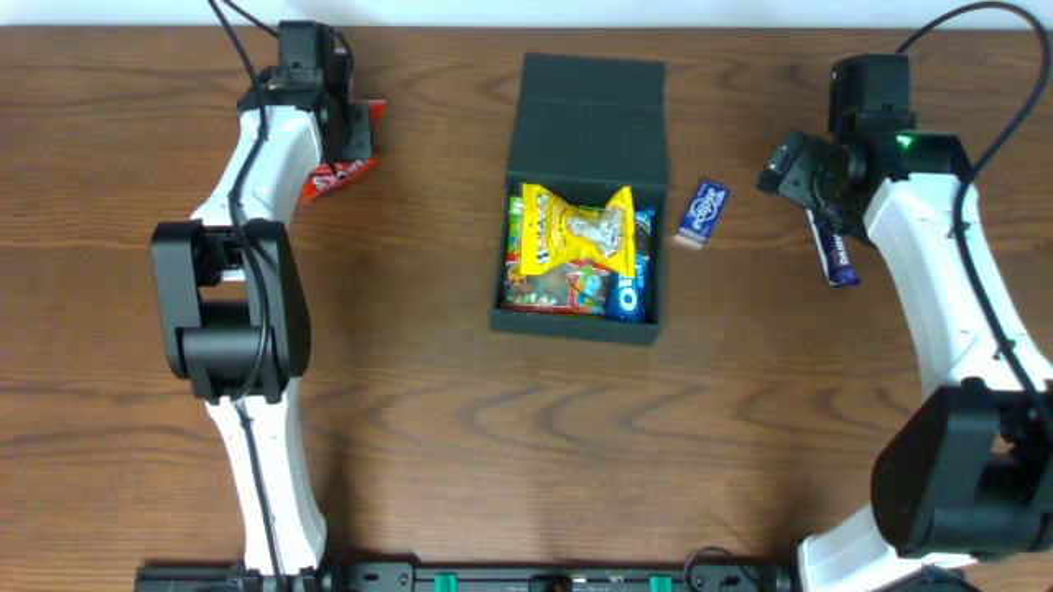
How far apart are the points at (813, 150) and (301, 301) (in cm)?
50.4
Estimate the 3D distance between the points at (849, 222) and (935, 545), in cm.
36.0
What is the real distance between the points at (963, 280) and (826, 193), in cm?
20.4
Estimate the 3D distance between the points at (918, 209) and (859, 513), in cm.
23.6
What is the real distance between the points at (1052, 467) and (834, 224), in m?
0.353
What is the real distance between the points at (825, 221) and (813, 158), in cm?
6.3
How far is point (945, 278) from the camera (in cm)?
48.5
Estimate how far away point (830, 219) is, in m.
0.739
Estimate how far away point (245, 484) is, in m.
0.623
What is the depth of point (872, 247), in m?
0.751
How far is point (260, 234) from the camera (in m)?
0.543
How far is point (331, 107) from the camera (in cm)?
73.1
